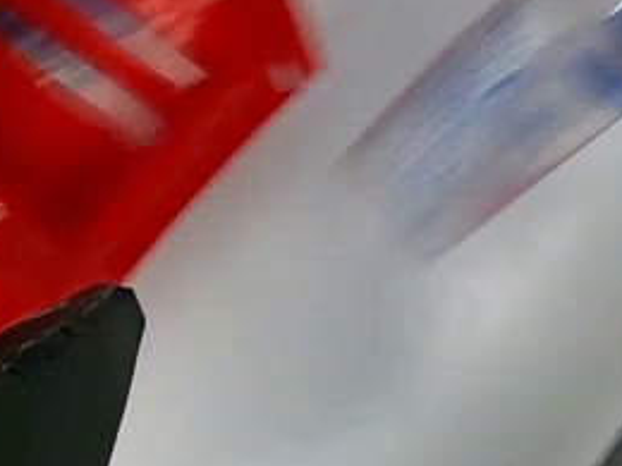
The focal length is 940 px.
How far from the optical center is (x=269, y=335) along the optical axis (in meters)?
0.37

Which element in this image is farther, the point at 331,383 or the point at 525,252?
the point at 525,252

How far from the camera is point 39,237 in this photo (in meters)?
0.28

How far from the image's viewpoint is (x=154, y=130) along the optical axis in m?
0.35

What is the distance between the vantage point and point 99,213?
1.046 ft

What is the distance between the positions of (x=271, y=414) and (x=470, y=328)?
9.1 cm

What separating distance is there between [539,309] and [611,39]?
275mm

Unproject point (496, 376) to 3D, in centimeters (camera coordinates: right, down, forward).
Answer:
(8.0, 6.2, 39.9)

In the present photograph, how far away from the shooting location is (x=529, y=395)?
0.40 m

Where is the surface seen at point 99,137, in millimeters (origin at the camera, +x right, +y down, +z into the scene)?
(-76, -35, 350)

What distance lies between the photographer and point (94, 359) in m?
0.14

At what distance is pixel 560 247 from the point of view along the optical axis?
0.41 m

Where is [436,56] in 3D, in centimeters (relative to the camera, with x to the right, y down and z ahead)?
(5.3, -7.5, 39.3)

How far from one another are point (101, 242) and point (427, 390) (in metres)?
0.15

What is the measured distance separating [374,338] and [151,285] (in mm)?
91

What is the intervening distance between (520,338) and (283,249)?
112mm

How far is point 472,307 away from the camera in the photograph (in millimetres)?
396

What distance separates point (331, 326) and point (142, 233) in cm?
9.3

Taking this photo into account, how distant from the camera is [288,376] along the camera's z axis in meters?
0.37
